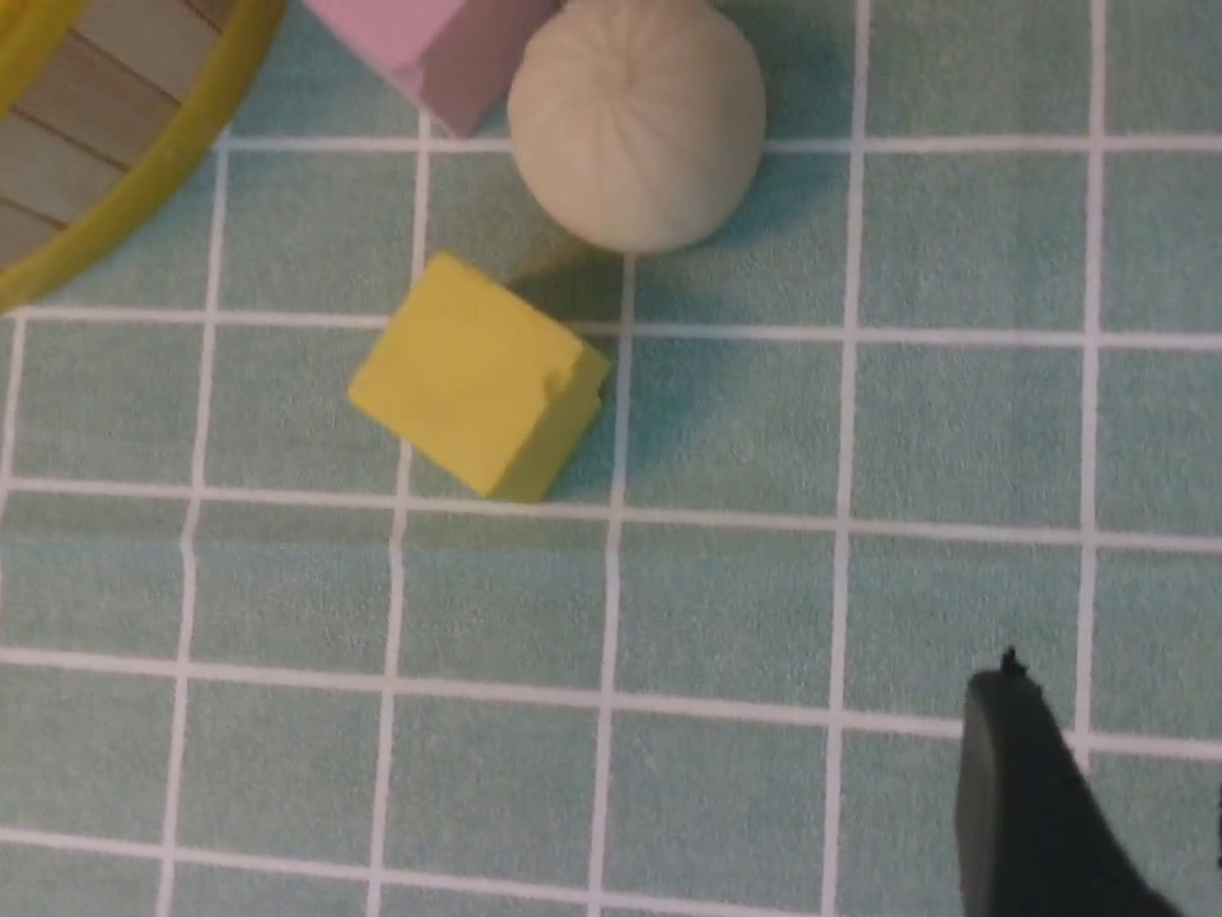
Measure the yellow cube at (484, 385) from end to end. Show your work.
Physical size ~ 4.5 cm
Edges: (390, 324), (575, 445)
Size in pixels = sqrt((575 - 390)**2 + (445 - 324)**2) = 221 px
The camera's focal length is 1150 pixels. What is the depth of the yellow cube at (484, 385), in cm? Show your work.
Depth = focal length * physical size / size in pixels = 1150 * 4.5 / 221 = 23.4 cm
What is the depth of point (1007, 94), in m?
0.244
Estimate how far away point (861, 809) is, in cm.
23.8
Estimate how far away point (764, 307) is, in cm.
24.8
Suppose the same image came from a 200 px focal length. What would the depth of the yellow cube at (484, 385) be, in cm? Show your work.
Depth = focal length * physical size / size in pixels = 200 * 4.5 / 221 = 4.1 cm
